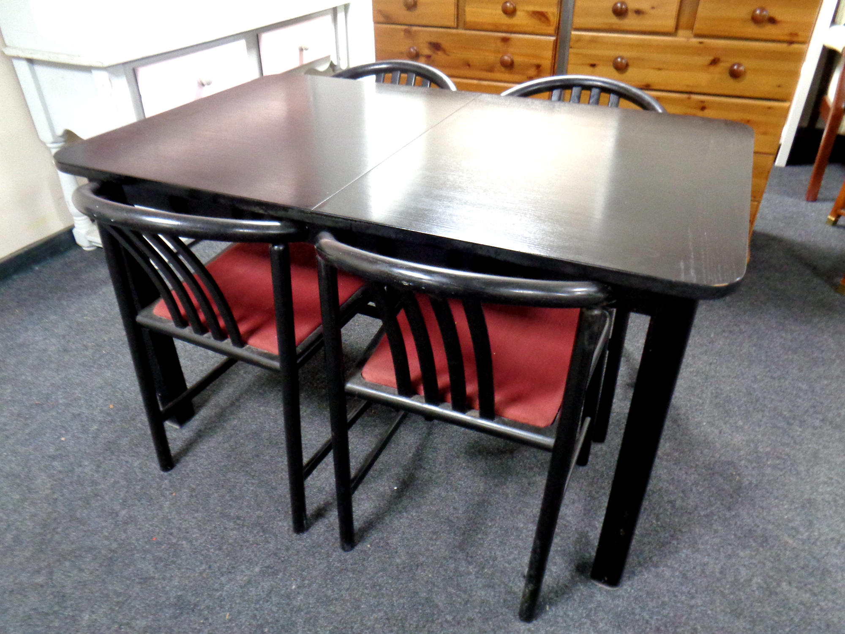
What is the Euclidean distance between the chair leg at (560, 458) and the black dining table at (476, 201)? No need to be exact. Spell it out. forty-nine centimetres
The curved chair back slat at (445, 315) nearer to the lens than the red seat cushion at (512, 351)? Return a boolean. true
Find which of the surface at (476, 508) and the black dining table lies farther from the camera. the surface at (476, 508)
